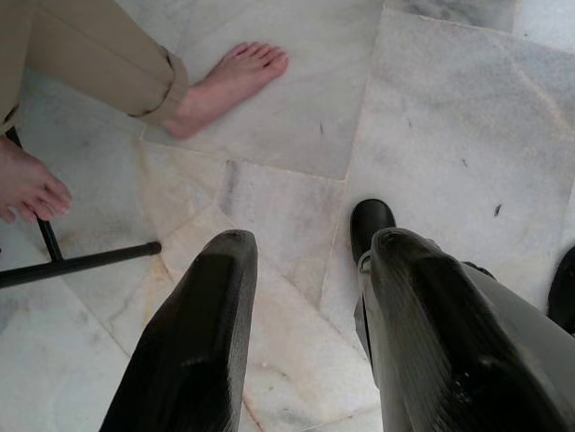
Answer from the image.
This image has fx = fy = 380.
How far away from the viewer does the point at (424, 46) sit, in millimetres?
approx. 601 millimetres
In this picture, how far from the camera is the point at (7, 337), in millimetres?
approx. 800 millimetres
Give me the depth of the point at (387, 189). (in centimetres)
approx. 60.6 centimetres
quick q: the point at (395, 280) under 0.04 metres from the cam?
no
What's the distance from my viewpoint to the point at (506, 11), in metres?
approx. 0.578 metres
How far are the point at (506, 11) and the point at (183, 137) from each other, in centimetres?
approx. 57.2 centimetres
